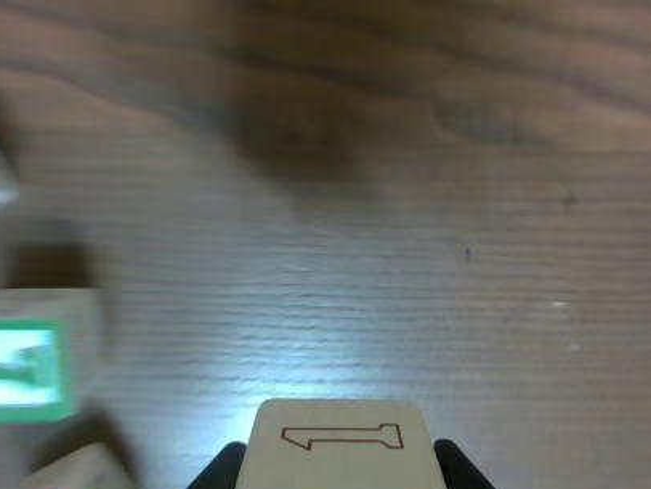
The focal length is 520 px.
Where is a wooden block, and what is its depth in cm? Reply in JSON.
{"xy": [23, 342], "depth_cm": 13.5}
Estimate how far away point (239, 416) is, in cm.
18.0
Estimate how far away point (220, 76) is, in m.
0.15
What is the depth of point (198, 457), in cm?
18.3
